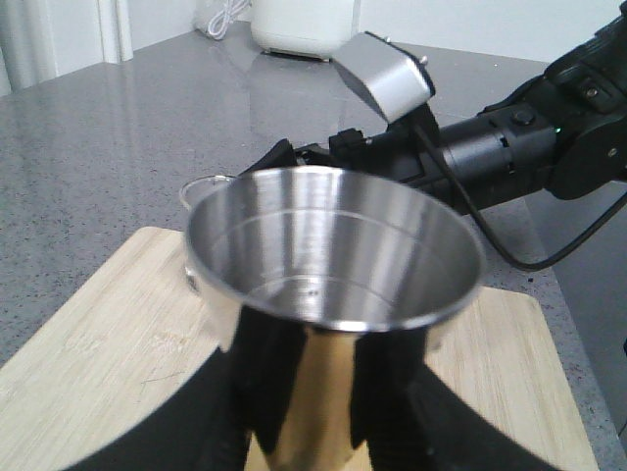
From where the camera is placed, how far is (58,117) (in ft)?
1.845

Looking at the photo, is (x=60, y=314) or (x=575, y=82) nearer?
(x=60, y=314)

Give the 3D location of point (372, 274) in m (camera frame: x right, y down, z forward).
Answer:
(0.012, 0.012, 0.098)

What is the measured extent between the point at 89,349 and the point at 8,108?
44.9cm

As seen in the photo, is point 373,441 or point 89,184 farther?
point 89,184

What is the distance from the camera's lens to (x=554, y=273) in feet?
1.247

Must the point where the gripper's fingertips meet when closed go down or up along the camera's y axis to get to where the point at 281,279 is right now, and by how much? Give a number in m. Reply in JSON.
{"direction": "up", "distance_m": 0.020}

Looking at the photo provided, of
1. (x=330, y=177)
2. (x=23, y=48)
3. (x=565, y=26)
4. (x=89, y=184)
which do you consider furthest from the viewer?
(x=565, y=26)

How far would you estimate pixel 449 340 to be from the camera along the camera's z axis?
275 millimetres

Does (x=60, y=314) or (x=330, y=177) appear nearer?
(x=330, y=177)

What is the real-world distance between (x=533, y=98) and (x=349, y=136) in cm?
12.0

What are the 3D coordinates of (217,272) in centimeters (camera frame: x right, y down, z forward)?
(-1.7, 1.0, 8.5)

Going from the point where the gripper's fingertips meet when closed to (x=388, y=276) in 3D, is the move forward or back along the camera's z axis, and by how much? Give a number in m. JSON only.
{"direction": "back", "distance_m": 0.021}

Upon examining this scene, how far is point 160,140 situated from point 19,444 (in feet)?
1.258

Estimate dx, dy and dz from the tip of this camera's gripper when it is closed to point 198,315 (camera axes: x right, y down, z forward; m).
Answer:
(-0.065, 0.023, 0.157)

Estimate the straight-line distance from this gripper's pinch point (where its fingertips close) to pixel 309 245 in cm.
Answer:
3.2

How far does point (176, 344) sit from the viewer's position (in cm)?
25.3

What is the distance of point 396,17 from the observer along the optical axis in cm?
120.1

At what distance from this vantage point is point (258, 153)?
532 millimetres

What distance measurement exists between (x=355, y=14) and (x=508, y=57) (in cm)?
45.7

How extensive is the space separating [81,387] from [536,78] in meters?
0.312

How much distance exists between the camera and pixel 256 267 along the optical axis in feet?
0.315

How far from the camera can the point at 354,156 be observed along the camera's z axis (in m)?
0.271

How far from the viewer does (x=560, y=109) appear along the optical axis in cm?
28.7

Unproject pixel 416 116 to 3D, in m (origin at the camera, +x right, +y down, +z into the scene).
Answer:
(0.057, -0.055, 0.268)

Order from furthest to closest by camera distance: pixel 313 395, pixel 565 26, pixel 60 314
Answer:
1. pixel 565 26
2. pixel 60 314
3. pixel 313 395

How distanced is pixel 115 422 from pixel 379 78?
0.198 metres
